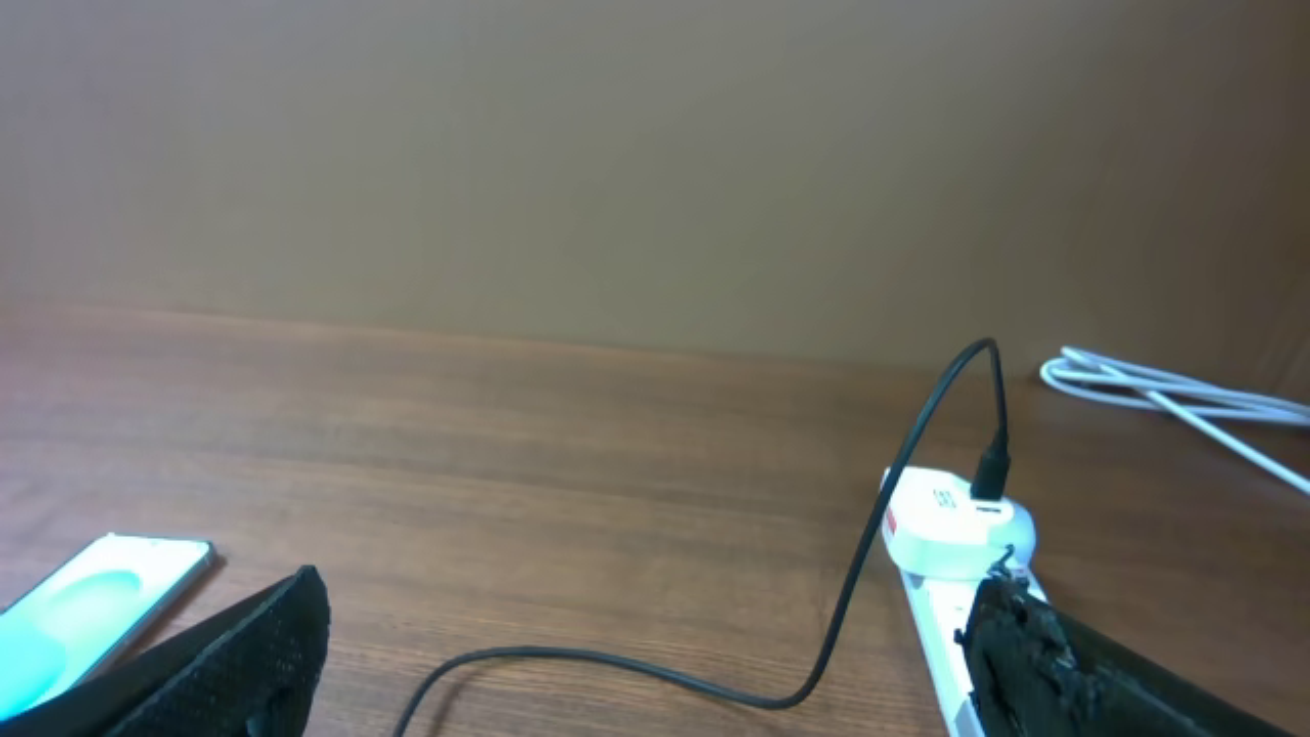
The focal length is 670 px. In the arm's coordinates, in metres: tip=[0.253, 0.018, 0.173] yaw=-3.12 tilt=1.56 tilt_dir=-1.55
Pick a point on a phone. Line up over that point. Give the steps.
Phone: pixel (89, 611)
Where the gripper would land: below the image
Offset right in the image: about -0.261 m
Offset up in the image: about 0.163 m
Image right, in the arm's axes = (cos(yaw), sin(yaw)) = (cos(-3.12), sin(-3.12)) = (-1.000, -0.022)
Image up, in the arm's axes = (-sin(yaw), cos(yaw)) = (0.022, -1.000)
Move = offset right * image right + offset up * image up = -0.261 * (-1.000, -0.022) + 0.163 * (0.022, -1.000) = (0.265, -0.157) m
Target = tip + move = (0.253, 0.018) + (0.265, -0.157) = (0.518, -0.139) m
Distance to move = sqrt(0.265^2 + (-0.157)^2) = 0.308 m
Already lined up (within 0.02 m)? 0.308 >= 0.02, so no
